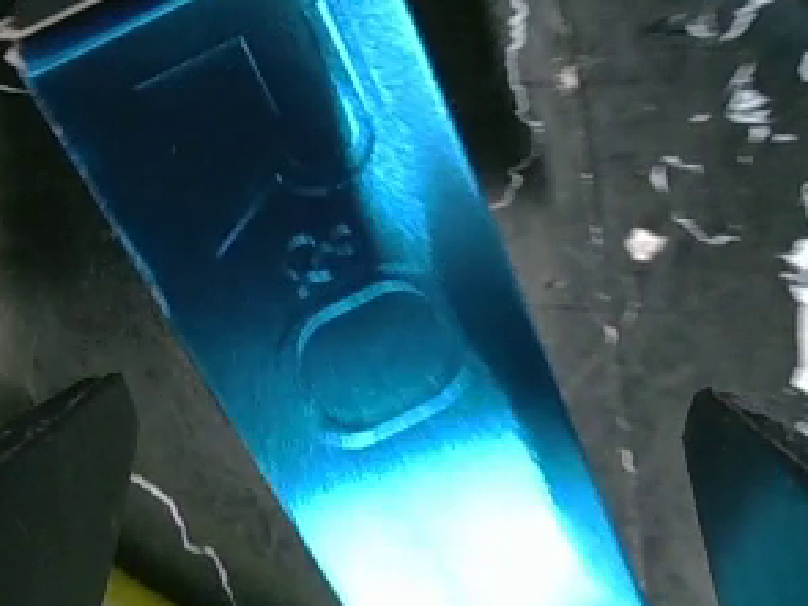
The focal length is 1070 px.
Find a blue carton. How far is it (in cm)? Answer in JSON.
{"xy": [220, 50], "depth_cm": 11.1}
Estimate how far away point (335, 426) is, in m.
0.13
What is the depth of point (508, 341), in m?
0.14
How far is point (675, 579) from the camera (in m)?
0.23
